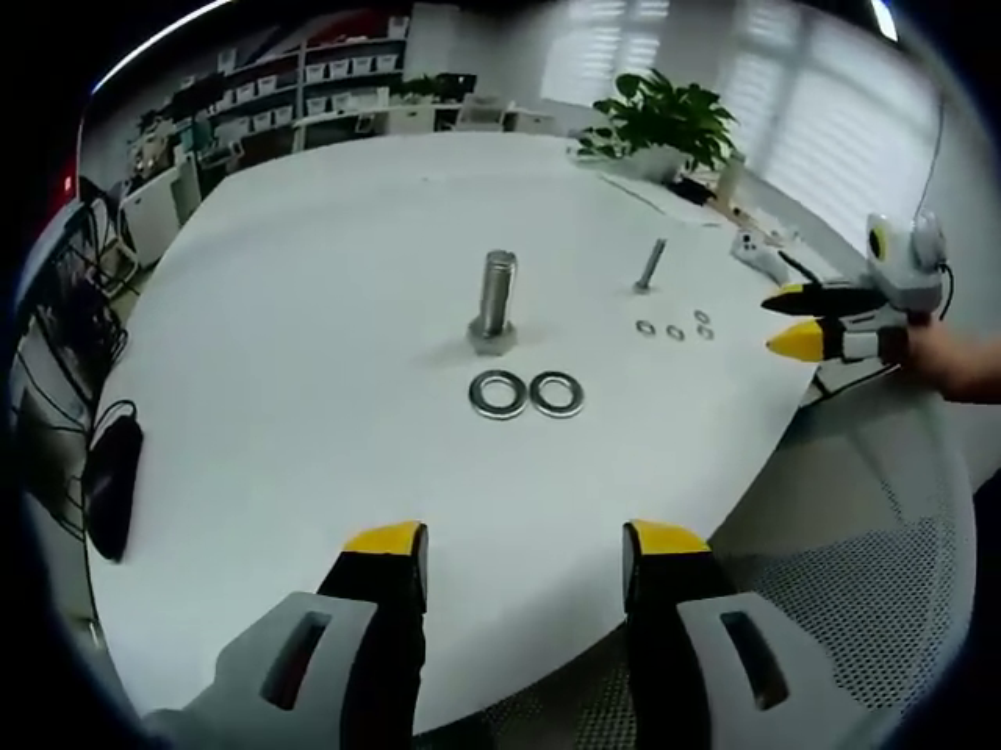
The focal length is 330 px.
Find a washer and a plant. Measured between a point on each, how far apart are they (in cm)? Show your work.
Washer: at (488, 410), depth ≈ 19.6 cm
Plant: at (659, 113), depth ≈ 62.5 cm
Offset in the image plane ≈ 84.8 cm
Depth offset = 62.5 - 19.6 = 42.9 cm
Straight-line distance = √(offset in the image plane² + depth offset²) = √(84.8² + 42.9²) = 95.0 cm
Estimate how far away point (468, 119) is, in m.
2.244
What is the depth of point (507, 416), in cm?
19.6
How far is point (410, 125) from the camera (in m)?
2.089
